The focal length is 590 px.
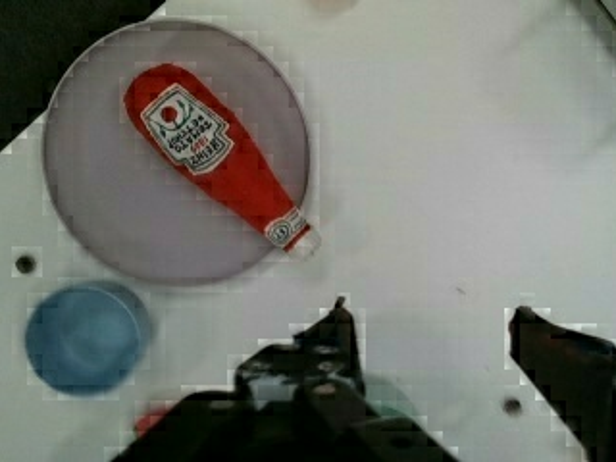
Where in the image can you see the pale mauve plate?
[97,203]

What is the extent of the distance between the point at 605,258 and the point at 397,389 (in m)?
0.229

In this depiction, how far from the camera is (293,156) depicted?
0.551 meters

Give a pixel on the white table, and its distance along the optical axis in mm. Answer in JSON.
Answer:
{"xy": [482, 174], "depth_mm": 550}

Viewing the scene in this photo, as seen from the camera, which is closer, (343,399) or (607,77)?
(343,399)

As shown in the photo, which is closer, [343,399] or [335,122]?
[343,399]

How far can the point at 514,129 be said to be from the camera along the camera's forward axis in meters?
0.549

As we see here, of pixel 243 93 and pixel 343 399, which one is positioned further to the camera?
pixel 243 93

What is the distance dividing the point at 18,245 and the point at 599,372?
54.8 cm

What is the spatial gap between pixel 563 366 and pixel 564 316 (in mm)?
438

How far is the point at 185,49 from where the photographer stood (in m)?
0.537

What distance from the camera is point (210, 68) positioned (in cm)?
54.0

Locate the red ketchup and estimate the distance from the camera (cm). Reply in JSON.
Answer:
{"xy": [216, 158], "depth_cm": 50.4}

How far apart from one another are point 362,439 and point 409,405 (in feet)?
1.618

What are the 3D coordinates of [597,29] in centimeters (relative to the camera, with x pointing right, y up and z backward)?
(26.9, 18.7, -54.6)

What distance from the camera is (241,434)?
0.337 ft

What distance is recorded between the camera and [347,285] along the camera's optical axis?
55.3 centimetres

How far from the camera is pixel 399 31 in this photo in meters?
0.546

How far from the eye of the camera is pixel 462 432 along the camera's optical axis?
55.0 centimetres

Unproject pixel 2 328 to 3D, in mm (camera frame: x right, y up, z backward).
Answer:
(-284, -91, -564)
